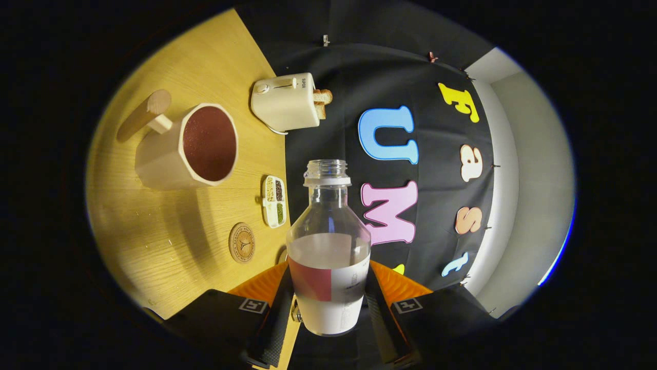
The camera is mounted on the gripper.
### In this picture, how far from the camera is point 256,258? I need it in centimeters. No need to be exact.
about 31 centimeters

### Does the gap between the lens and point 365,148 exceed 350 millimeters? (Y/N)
Y

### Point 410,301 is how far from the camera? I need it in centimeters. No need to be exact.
about 6 centimeters

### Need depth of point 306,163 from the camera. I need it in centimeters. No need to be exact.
about 73 centimeters

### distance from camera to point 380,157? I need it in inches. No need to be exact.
about 29 inches

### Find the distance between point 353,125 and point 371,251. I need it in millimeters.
about 699 millimeters

